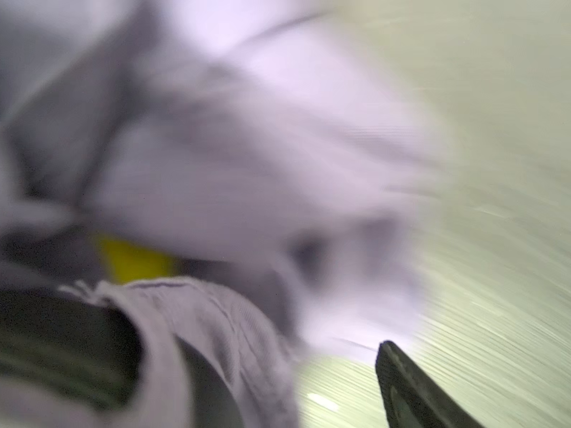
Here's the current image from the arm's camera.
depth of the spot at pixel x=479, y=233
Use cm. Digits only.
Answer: 18.4
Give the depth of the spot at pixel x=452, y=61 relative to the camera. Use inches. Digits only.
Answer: 6.9
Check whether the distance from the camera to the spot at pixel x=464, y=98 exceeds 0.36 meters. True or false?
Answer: False.
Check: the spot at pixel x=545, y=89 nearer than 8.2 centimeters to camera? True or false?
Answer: False.
